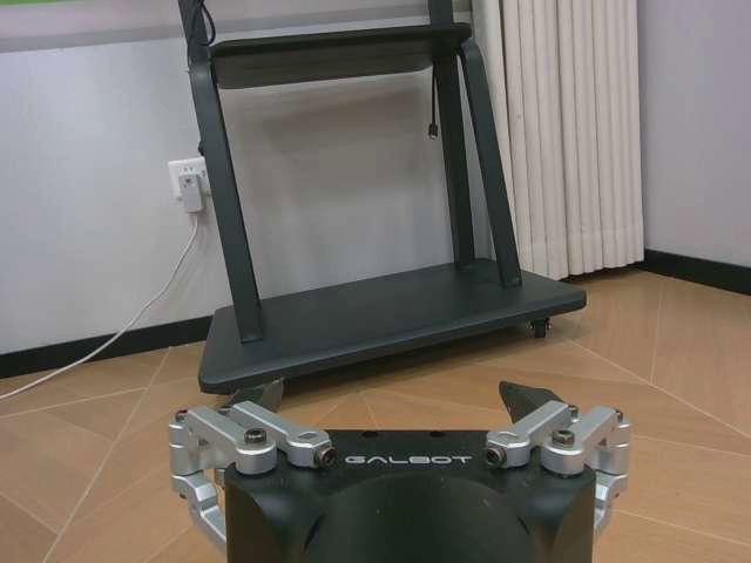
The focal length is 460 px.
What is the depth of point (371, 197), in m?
1.148
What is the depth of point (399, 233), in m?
1.183
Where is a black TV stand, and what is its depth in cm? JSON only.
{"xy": [303, 333], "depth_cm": 82.4}
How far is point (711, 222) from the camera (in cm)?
99.4
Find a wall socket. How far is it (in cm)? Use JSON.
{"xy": [191, 164], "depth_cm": 104.3}
